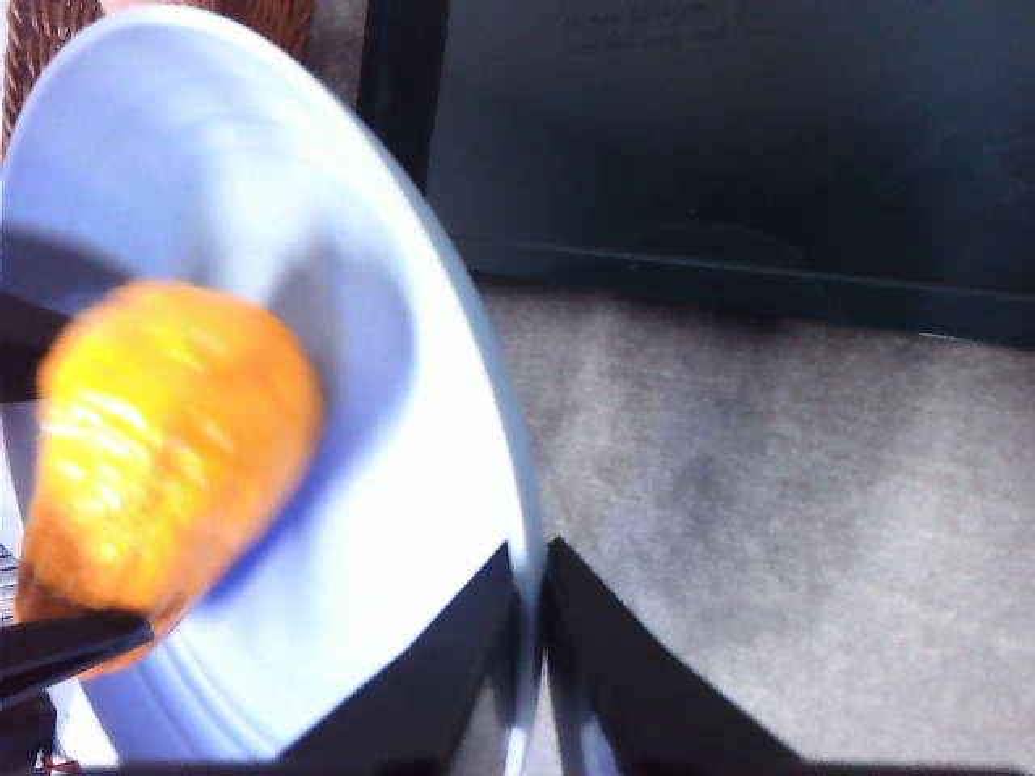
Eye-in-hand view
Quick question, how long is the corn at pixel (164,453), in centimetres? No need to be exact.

around 7 cm

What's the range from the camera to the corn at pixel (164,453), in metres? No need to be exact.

Roughly 0.13 m from the viewpoint.

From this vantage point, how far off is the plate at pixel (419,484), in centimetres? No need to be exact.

The depth is 13 cm.

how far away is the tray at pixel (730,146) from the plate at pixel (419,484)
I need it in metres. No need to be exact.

I get 0.12 m.

